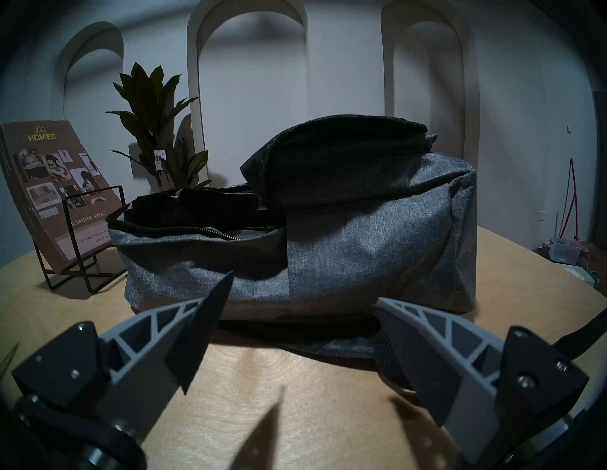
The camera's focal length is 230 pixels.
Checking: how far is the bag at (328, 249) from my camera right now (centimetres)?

approx. 18.1 centimeters

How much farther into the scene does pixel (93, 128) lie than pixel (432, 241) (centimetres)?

approx. 136.0 centimeters

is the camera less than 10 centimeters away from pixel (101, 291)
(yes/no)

no

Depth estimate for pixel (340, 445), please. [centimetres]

approx. 12.0 centimeters

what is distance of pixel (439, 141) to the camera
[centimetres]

approx. 171.6 centimeters

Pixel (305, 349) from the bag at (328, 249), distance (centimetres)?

approx. 8.9 centimeters

